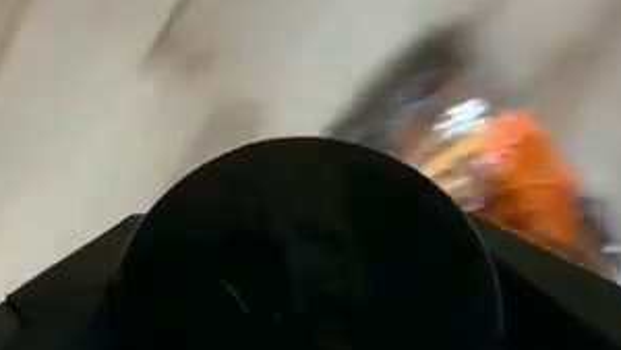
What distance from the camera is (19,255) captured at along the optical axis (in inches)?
7.69

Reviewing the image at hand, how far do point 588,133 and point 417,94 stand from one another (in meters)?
0.07

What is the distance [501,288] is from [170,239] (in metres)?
0.04

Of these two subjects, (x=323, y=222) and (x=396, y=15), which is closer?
(x=323, y=222)

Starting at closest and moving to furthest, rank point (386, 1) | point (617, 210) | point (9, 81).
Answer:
point (9, 81)
point (386, 1)
point (617, 210)

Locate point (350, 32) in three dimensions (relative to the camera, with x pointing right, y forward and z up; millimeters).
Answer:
(11, 191, 41)

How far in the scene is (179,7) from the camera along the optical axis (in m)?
0.17

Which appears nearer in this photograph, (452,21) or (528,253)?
(528,253)

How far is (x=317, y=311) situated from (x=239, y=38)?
119 millimetres

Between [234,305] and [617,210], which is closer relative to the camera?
[234,305]

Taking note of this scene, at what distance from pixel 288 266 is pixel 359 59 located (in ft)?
0.42

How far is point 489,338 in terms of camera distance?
76 millimetres

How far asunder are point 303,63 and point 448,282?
12.3 centimetres

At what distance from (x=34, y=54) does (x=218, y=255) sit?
0.372 ft

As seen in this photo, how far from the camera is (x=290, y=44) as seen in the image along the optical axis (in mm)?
187

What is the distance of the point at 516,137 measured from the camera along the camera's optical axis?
0.22 metres

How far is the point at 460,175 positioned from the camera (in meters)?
0.22

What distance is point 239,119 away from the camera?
0.638 ft

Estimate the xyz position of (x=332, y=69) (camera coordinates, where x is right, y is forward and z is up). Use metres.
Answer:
(0.006, 0.196, 0.031)

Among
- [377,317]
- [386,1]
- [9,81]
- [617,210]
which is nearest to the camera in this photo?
[377,317]

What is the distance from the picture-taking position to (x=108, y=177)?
0.627 feet

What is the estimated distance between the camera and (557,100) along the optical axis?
0.752 ft

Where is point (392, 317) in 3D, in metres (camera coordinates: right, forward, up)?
(0.009, 0.076, -0.016)
